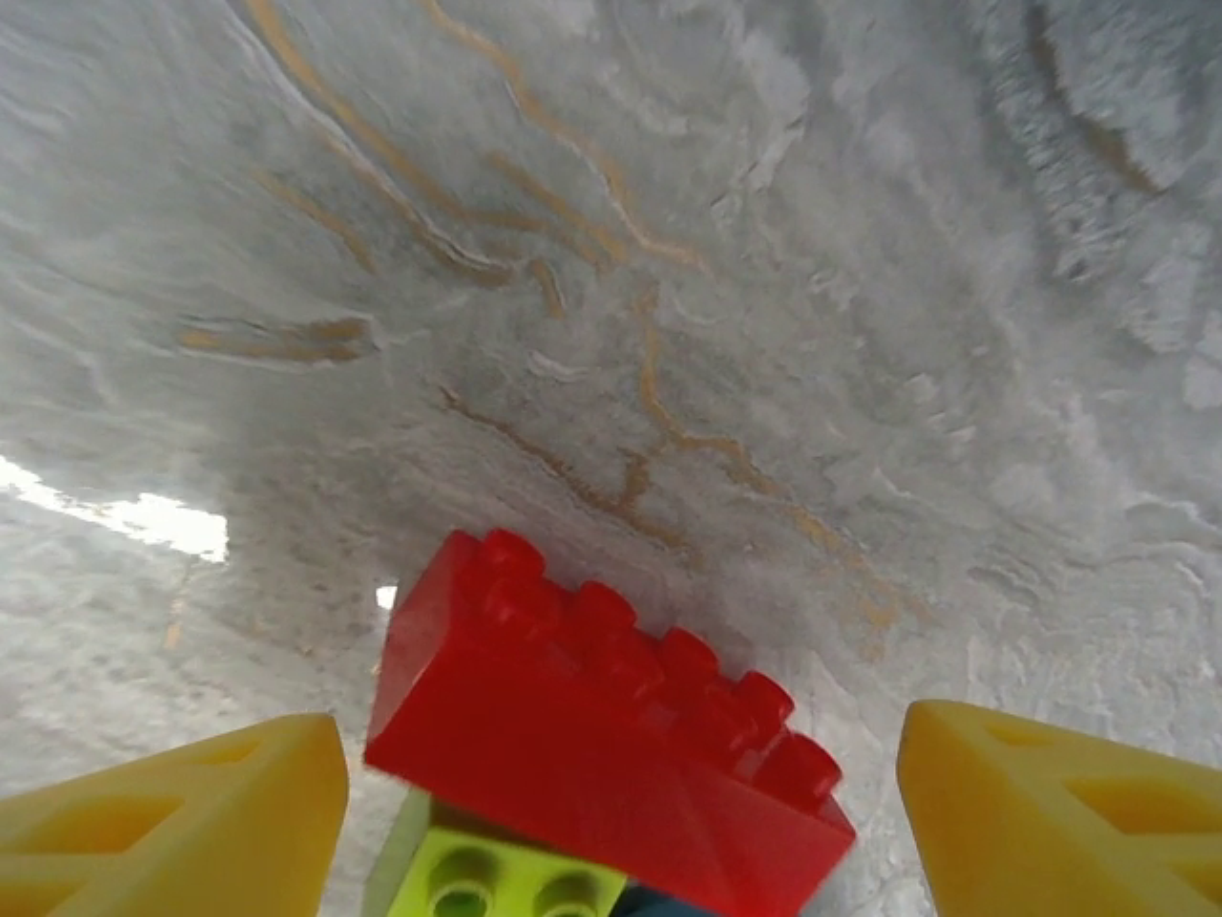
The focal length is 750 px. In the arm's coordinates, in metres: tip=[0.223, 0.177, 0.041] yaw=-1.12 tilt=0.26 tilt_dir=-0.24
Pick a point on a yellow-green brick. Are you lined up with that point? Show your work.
Yellow-green brick: pixel (487, 879)
Going straight down, the gripper lands at: (622, 741)
Gap right in the picture ≈ -0.018 m
Gap up in the picture ≈ -0.025 m
Picture right, in the arm's axes = (cos(yaw), sin(yaw)) = (cos(-1.12), sin(-1.12)) = (0.436, -0.900)
Picture up, in the arm's axes = (-sin(yaw), cos(yaw)) = (0.900, 0.436)
Move = gap right × picture right + gap up × picture up = -0.018 × (0.436, -0.900) + (-0.025) × (0.900, 0.436) = (-0.030, 0.005) m
Target = tip + move = (0.223, 0.177) + (-0.030, 0.005) = (0.193, 0.182) m
Distance to move = √((-0.030)² + 0.005²) = 0.030 m
Lined up (within 0.02 m)? 0.030 ≥ 0.02, so no
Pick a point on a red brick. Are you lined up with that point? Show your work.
Red brick: pixel (592, 717)
Going straight down, the gripper lands at: (622, 741)
Gap right in the picture ≈ -0.004 m
Gap up in the picture ≈ 0.006 m
Picture right, in the arm's axes = (cos(yaw), sin(yaw)) = (cos(-1.12), sin(-1.12)) = (0.436, -0.900)
Picture up, in the arm's axes = (-sin(yaw), cos(yaw)) = (0.900, 0.436)
Move = gap right × picture right + gap up × picture up = -0.004 × (0.436, -0.900) + 0.006 × (0.900, 0.436) = (0.004, 0.006) m
Target = tip + move = (0.223, 0.177) + (0.004, 0.006) = (0.227, 0.183) m
Distance to move = √(0.004² + 0.006²) = 0.007 m
Lined up (within 0.02 m)? 0.007 < 0.02, so yes
